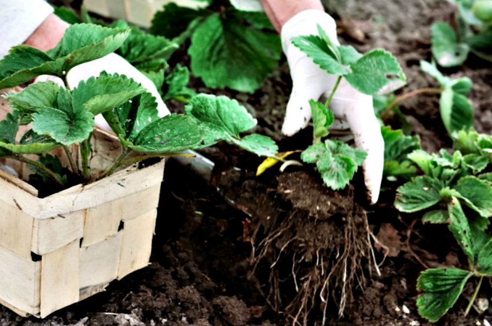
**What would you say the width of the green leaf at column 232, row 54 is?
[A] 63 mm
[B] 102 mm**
B

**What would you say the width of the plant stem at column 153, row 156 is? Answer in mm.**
3 mm

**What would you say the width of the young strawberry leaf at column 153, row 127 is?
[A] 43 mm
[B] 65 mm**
A

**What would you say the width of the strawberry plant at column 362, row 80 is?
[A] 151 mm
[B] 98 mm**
B

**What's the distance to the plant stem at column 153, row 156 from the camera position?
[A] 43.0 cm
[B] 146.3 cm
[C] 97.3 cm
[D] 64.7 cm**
D

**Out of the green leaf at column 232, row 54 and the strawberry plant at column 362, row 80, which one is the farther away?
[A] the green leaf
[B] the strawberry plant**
A

